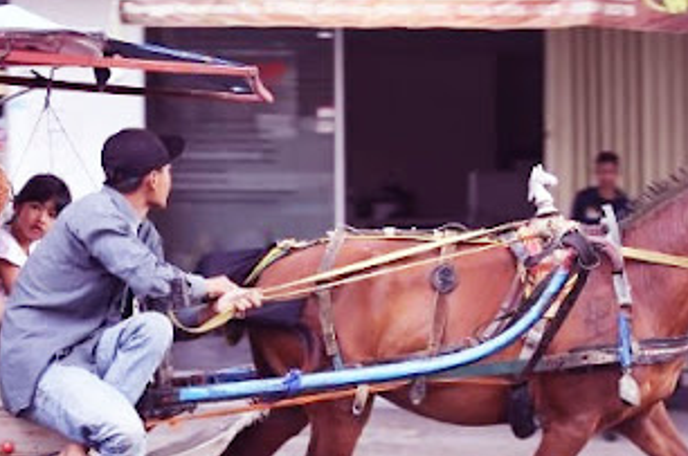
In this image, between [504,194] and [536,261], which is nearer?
[536,261]

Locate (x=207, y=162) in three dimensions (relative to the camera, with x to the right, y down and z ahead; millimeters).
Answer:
(-1057, -507, 14013)

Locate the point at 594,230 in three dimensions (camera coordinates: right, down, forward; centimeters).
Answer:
(96, 1, 698)

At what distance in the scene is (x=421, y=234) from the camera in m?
7.16

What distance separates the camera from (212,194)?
14.0 metres

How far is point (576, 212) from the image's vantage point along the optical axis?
43.1 feet

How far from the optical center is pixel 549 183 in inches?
274

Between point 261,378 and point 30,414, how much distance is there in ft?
3.33

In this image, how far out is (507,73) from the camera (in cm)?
1469

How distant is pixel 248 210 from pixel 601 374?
7491mm

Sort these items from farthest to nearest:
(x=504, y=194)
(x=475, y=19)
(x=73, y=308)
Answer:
(x=504, y=194) > (x=475, y=19) > (x=73, y=308)

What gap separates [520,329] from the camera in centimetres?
664

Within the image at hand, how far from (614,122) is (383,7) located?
2.79 meters

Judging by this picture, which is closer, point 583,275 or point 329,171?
point 583,275

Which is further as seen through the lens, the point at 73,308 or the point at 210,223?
the point at 210,223

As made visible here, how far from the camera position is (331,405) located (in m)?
6.90

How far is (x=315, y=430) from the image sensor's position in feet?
22.9

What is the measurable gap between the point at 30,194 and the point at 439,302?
1.73 m

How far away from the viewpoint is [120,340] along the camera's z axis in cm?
643

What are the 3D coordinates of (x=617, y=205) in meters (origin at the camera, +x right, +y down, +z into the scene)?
(1.93, -0.16, 12.88)

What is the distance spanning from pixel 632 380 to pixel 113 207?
2.04m

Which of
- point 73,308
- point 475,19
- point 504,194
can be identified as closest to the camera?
point 73,308

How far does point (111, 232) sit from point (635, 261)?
2.09m
